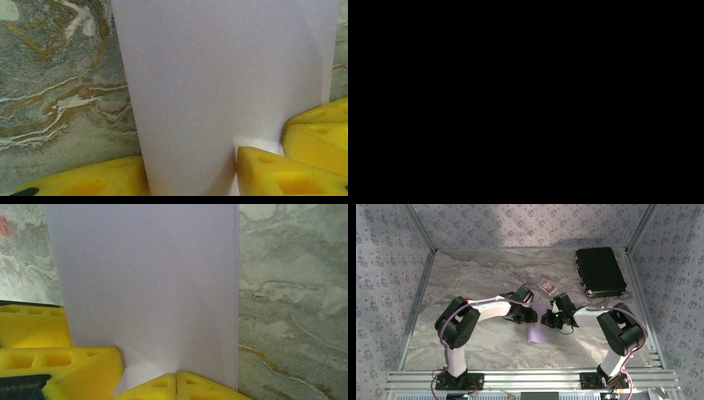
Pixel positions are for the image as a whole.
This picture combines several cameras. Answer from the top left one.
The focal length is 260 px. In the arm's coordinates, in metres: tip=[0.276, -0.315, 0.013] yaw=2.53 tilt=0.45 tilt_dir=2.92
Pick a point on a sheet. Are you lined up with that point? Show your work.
Sheet: at (221, 37)
Where the gripper would land: (189, 161)
Gap right in the image ≈ 0.009 m
Gap up in the image ≈ 0.045 m
Image right, in the arm's axes = (cos(yaw), sin(yaw)) = (cos(2.53), sin(2.53)) = (-0.819, 0.574)
Image up, in the arm's axes = (-sin(yaw), cos(yaw)) = (-0.574, -0.819)
Move = gap right × image right + gap up × image up = 0.009 × (-0.819, 0.574) + 0.045 × (-0.574, -0.819) = (-0.033, -0.032) m
Target = tip + move = (0.276, -0.315) + (-0.033, -0.032) = (0.243, -0.347) m
Length of the move = √((-0.033)² + (-0.032)²) = 0.046 m
Lined up (within 0.02 m)? 0.046 ≥ 0.02, so no
